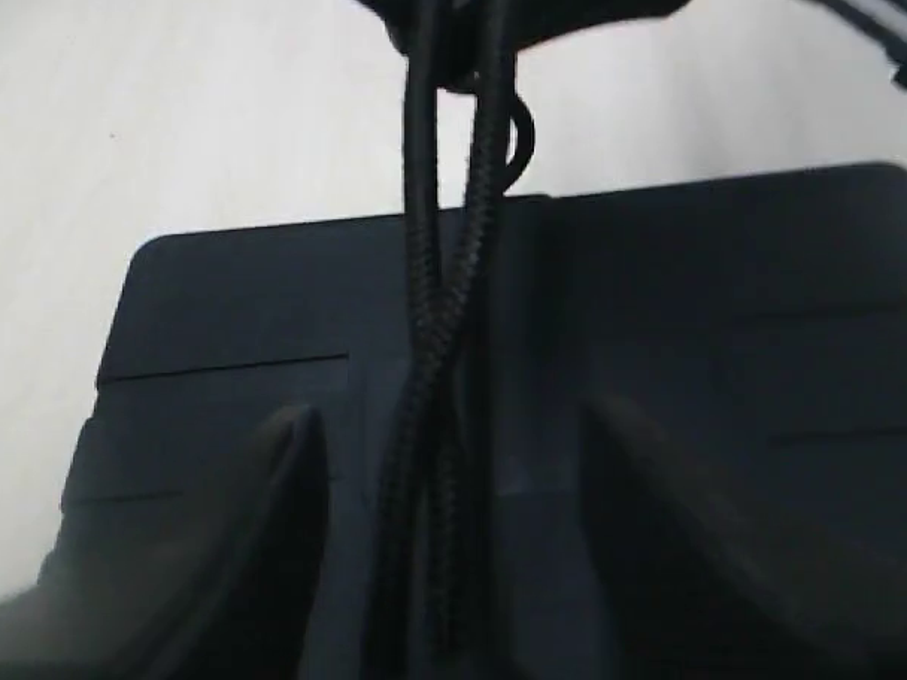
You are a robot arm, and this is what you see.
In the approach direction, what's the distance between the fingertips and the case @ column 760, row 293? Approximately 96 millimetres.
How far should you strafe to line up with the case @ column 760, row 293? It's 88 millimetres to the right.
